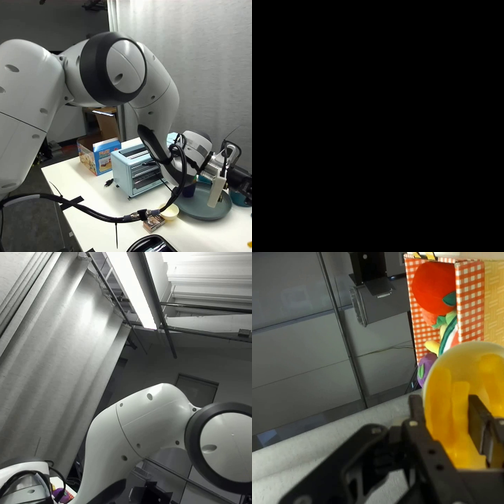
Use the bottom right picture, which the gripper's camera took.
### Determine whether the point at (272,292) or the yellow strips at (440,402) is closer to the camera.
The yellow strips at (440,402).

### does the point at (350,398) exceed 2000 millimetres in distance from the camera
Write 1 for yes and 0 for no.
1

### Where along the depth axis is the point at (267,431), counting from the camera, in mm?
3309 millimetres.

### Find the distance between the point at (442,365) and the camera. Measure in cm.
17.0 centimetres.

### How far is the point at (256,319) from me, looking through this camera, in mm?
2747 millimetres.

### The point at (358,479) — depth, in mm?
100 millimetres.

